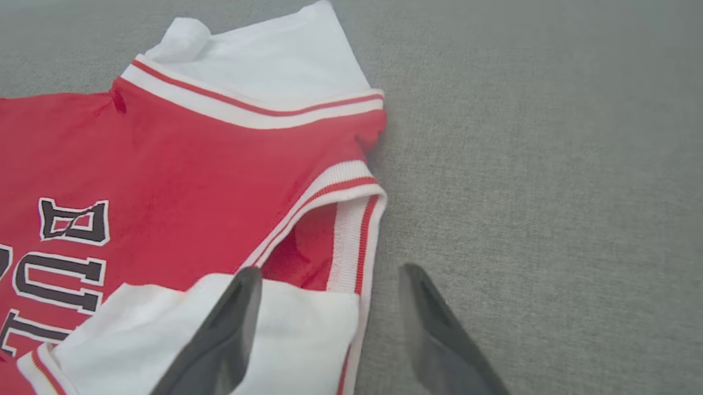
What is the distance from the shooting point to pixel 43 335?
165mm

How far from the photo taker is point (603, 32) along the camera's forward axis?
245mm

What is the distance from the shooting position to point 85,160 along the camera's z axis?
0.221 m

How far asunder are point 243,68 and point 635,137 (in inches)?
8.73

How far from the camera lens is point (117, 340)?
0.489 ft

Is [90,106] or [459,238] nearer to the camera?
[459,238]

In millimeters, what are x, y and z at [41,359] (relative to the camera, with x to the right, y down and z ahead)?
(-138, 72, 150)

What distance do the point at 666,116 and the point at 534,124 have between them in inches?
2.66

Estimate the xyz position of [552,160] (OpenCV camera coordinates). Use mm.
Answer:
(97, -18, 187)

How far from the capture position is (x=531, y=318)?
5.77 inches

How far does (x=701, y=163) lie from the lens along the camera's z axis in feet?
0.596

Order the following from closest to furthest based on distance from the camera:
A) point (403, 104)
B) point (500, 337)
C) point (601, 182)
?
1. point (500, 337)
2. point (601, 182)
3. point (403, 104)

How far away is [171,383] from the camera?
6.4 centimetres

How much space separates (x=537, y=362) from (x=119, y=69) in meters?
0.317

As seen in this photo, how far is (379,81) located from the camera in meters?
0.230

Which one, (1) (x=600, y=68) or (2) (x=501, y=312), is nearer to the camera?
(2) (x=501, y=312)

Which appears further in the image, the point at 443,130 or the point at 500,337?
the point at 443,130

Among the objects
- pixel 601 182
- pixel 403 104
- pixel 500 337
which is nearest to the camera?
pixel 500 337

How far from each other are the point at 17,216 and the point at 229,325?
0.213 m

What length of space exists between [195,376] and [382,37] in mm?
245

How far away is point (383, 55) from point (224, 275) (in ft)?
0.562

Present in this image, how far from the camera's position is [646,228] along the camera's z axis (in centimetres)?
16.5

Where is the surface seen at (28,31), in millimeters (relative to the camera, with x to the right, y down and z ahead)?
(-322, -167, 344)
